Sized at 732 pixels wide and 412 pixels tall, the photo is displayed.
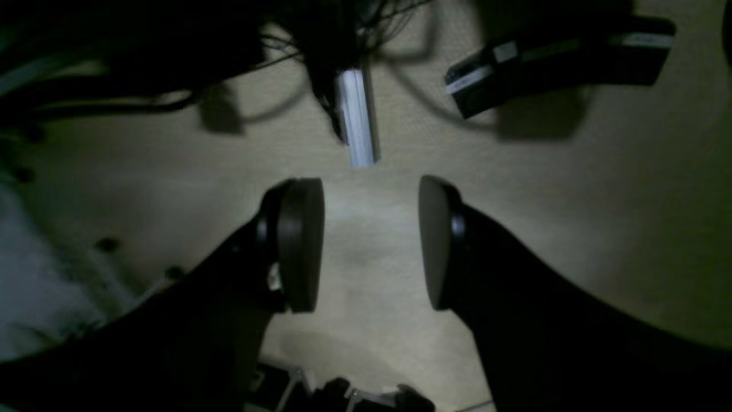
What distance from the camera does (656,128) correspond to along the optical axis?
0.222m

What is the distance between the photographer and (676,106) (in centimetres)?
21.4

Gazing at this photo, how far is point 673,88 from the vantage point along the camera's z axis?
0.209 m

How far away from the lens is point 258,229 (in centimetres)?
8.2

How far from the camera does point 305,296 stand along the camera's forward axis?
9.0 centimetres

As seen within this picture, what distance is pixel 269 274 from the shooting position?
8.6 centimetres

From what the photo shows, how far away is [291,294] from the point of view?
0.290 ft

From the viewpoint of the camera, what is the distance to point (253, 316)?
0.263ft

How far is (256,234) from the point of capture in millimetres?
82
